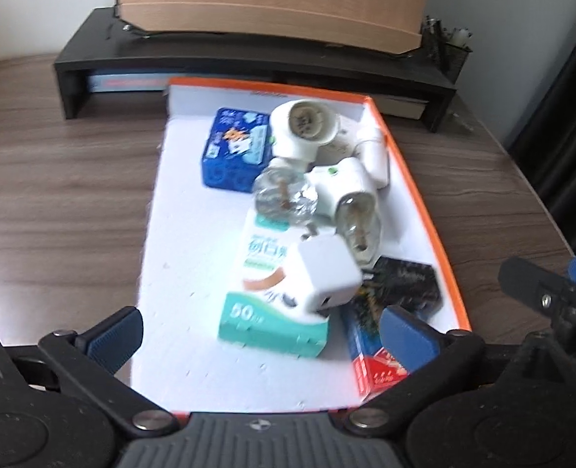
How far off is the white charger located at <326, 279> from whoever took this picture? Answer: 22.0 centimetres
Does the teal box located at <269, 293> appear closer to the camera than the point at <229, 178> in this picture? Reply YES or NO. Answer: YES
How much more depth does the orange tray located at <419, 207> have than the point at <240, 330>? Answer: 7.6 centimetres
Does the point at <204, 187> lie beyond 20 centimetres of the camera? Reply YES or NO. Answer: YES
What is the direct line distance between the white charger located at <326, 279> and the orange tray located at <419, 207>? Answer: 12.9 centimetres
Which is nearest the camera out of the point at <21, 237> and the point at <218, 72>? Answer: The point at <21, 237>
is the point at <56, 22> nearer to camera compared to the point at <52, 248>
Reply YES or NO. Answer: NO
